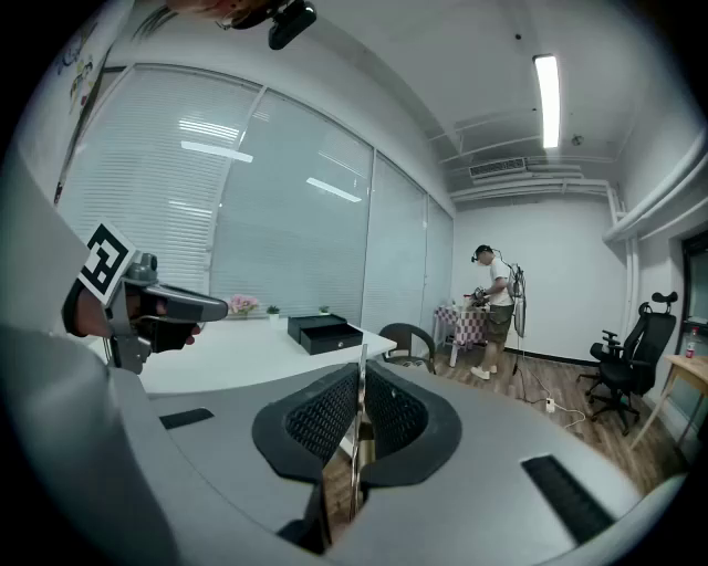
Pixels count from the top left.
The camera depth at the surface at (228, 354) is 0.43 m.
Out of the surface at (481, 302) and the surface at (371, 274), the one further from the camera is the surface at (481, 302).
Between the surface at (455, 311) and the surface at (283, 334), the one lying at greater depth is the surface at (455, 311).
The distance from the camera to the surface at (430, 275) is 2.26 m.
